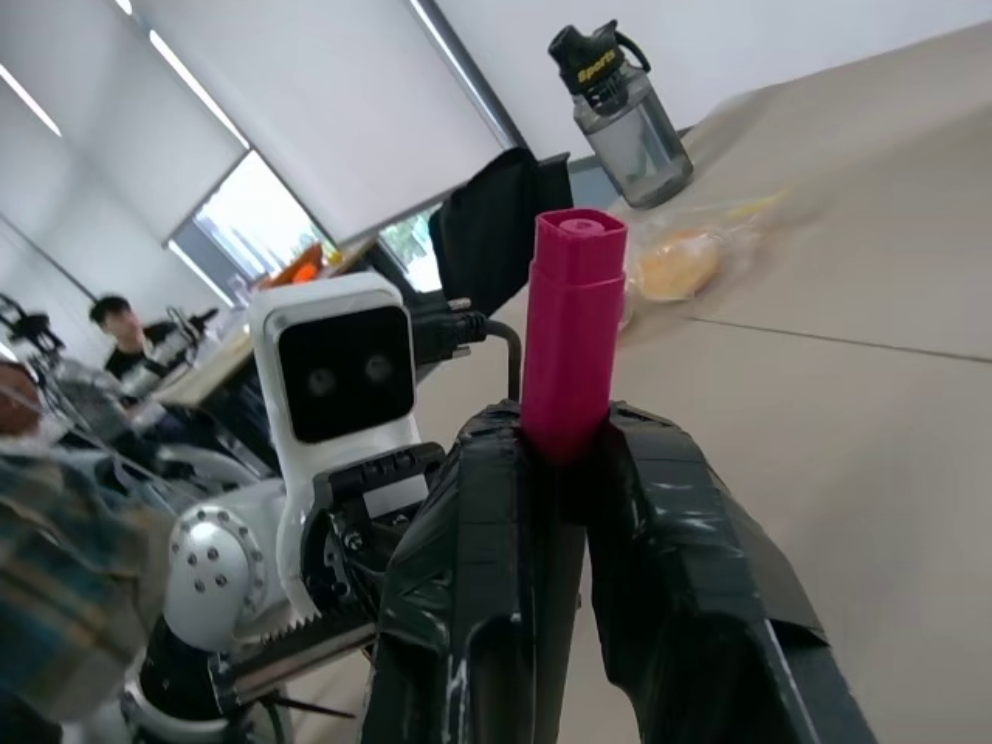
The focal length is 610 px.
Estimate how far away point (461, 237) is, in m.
1.016
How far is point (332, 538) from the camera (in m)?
0.177
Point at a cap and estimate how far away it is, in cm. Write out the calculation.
Pixel: (575, 334)
Edges: (562, 463), (583, 209)
Size in pixels = sqrt((583 - 562)^2 + (463 - 209)^2) = 255 px
Real size ≈ 3.4 cm
Distance = focal length * real size / size in pixels = 610 * 3.4 / 255 = 8.1 cm
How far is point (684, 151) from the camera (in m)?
0.649
